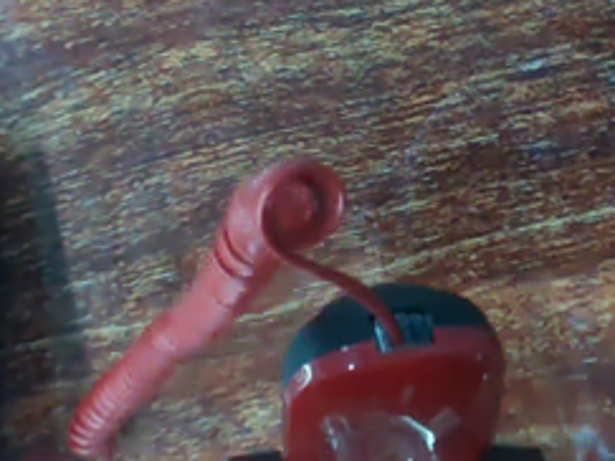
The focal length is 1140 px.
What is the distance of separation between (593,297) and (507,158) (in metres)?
0.053

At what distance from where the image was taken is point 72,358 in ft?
1.335

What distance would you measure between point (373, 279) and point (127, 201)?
0.087 m

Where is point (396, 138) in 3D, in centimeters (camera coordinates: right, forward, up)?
(2.9, 37.2, 3.0)

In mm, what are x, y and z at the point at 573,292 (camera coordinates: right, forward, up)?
(87, 369, -20)

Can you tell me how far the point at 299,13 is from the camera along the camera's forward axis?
370 millimetres

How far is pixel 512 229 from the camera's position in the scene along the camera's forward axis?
370 millimetres

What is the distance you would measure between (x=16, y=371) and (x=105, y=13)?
0.128m

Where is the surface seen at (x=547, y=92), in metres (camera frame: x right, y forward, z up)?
(0.077, 0.360, 0.044)

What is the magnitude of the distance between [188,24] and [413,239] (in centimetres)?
10.3

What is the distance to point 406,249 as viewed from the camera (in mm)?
377

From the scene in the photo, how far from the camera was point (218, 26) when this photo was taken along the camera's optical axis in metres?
0.376

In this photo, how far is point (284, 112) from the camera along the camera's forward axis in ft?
1.237

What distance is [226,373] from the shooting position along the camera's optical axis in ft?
1.303

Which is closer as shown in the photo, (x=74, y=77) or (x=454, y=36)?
(x=454, y=36)

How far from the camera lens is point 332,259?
0.382 m

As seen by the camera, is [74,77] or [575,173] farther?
[74,77]

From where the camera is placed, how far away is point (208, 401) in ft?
1.313

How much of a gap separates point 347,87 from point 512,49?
5.5cm

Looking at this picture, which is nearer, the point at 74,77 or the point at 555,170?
the point at 555,170

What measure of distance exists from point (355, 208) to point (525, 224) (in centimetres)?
5.6
